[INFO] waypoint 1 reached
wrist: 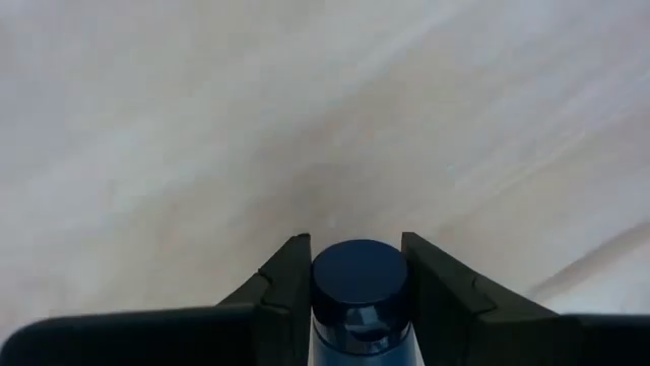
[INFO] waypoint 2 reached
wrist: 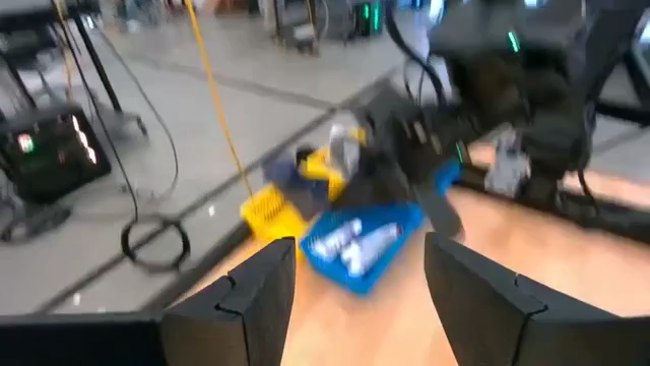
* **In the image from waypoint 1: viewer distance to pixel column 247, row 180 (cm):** 11.6
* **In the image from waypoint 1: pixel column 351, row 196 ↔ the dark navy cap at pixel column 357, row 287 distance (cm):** 4.0
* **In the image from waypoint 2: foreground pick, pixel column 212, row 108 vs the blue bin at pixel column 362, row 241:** blue bin at pixel column 362, row 241
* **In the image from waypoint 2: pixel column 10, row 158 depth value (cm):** 173.9
